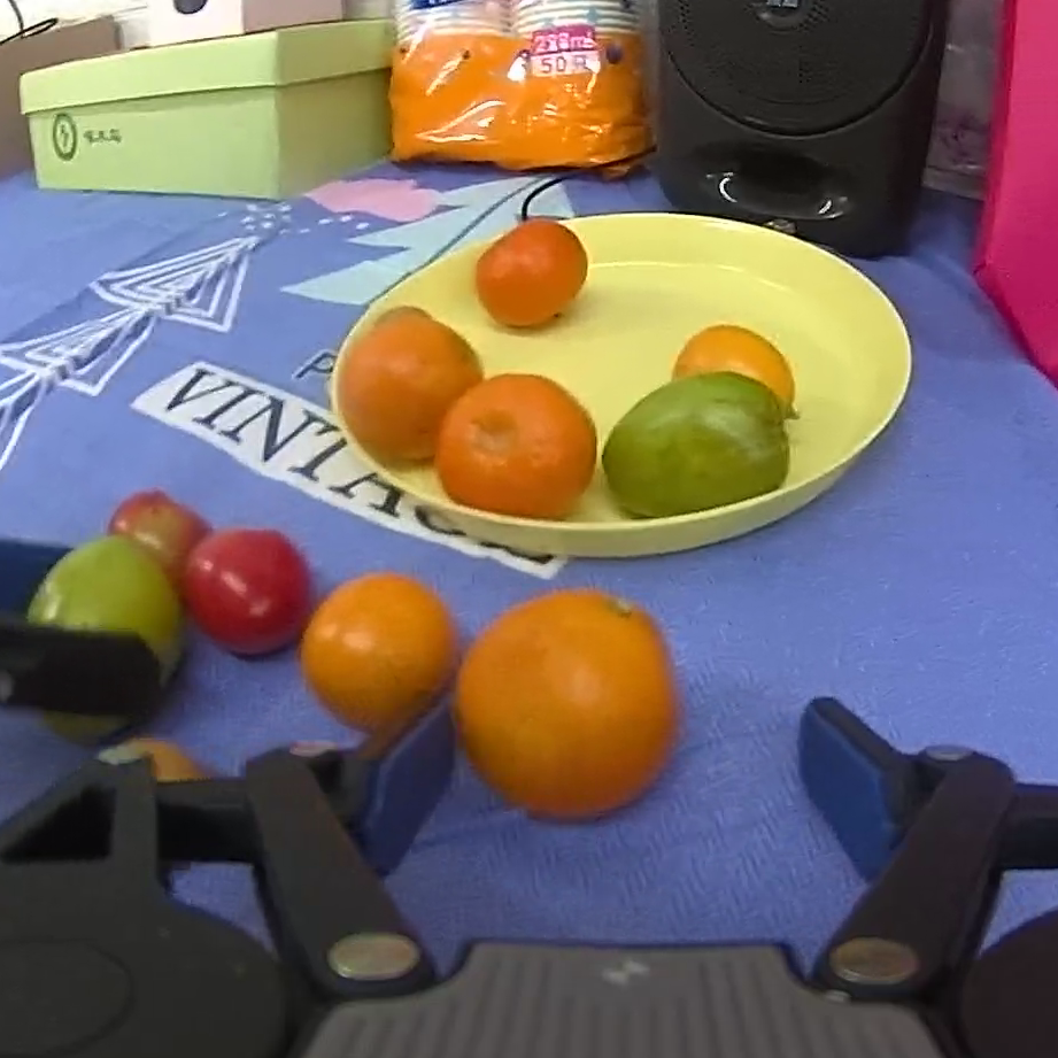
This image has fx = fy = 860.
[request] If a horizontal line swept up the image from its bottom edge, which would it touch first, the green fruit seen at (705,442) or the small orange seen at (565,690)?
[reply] the small orange
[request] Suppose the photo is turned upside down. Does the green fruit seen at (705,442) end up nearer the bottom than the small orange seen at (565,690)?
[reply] yes
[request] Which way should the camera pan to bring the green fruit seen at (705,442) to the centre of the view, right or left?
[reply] right
